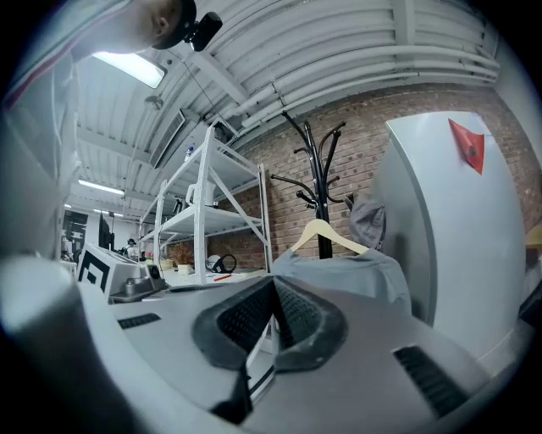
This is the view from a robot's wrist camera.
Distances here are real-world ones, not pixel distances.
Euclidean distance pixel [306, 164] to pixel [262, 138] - 70.5 cm.
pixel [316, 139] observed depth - 102.8 cm.
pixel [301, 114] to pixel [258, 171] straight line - 80.2 cm.
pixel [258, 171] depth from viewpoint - 116.6 cm.
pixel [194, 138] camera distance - 134.5 cm.
